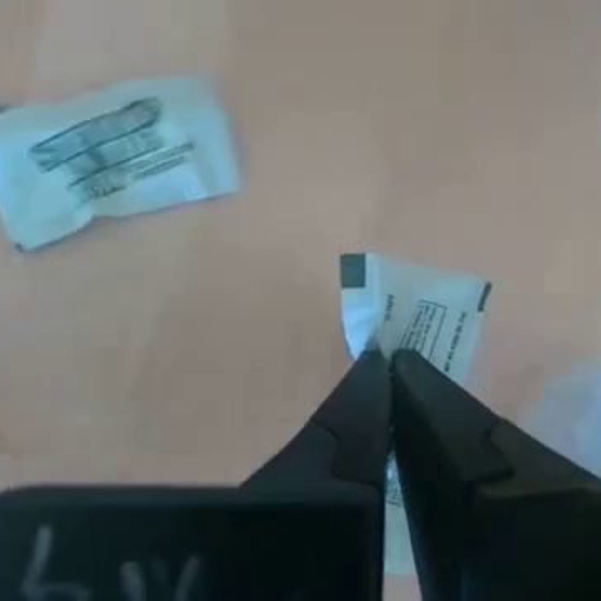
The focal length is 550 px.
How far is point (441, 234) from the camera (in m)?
0.152
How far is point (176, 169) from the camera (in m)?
0.139
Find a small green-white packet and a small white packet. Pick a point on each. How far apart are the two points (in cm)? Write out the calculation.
Small green-white packet: at (117, 152), depth ≈ 13.7 cm
Small white packet: at (414, 306), depth ≈ 10.8 cm
Offset across the image ≈ 8.0 cm
Depth offset = 13.7 - 10.8 = 2.9 cm
Total distance = √(offset across the image² + depth offset²) = √(8.0² + 2.9²) = 8.5 cm
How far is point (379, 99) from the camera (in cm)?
15.1
